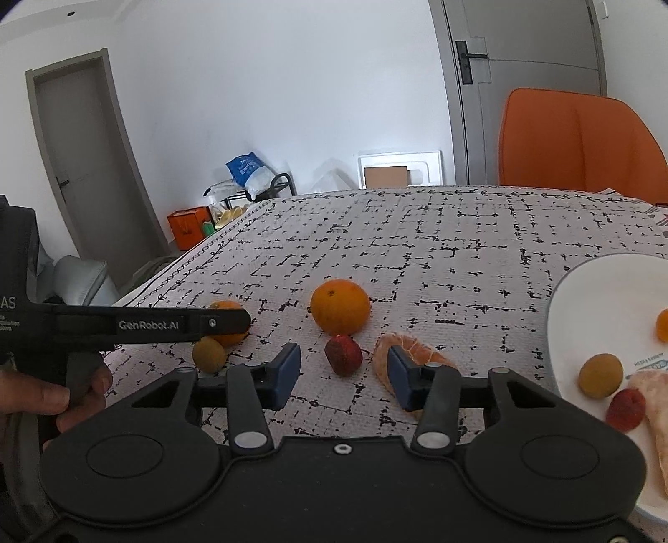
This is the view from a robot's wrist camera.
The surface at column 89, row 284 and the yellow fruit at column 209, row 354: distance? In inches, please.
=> About 57 in.
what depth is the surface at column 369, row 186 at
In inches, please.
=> About 66 in.
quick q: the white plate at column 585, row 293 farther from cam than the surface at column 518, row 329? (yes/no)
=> No.
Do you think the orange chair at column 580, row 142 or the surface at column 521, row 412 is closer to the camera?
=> The surface at column 521, row 412.
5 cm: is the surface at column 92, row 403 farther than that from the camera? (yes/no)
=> Yes.
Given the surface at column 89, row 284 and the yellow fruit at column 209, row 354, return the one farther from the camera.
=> The surface at column 89, row 284.
